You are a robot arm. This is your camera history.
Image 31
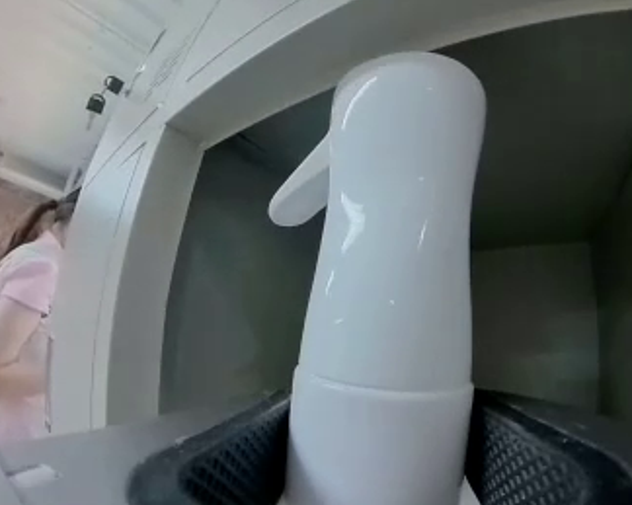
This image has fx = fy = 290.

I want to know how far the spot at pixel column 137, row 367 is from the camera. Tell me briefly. 136mm or so.
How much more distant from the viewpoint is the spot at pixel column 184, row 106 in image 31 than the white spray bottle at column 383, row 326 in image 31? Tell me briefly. Roughly 73mm.
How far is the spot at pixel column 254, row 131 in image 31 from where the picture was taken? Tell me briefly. Looks like 198mm.
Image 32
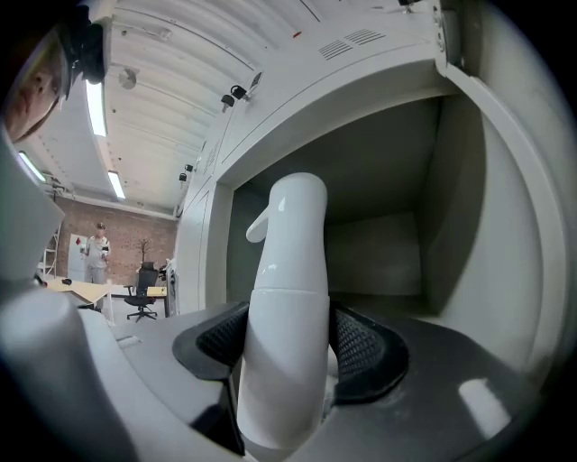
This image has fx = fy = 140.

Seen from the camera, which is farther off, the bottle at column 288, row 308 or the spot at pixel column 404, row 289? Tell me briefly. The spot at pixel column 404, row 289.
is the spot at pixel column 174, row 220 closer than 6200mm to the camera yes
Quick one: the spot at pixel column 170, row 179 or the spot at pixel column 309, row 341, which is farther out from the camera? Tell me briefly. The spot at pixel column 170, row 179 is the farther one.
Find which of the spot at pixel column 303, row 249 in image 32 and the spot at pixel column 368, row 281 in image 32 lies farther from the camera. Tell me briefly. That would be the spot at pixel column 368, row 281 in image 32.
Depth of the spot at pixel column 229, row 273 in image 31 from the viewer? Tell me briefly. Roughly 218mm from the viewpoint.
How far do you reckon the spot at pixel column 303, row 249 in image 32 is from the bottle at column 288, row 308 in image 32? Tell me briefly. approx 33mm
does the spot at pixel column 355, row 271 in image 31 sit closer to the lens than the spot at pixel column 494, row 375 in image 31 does yes
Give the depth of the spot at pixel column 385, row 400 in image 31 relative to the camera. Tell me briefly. Maybe 68mm.
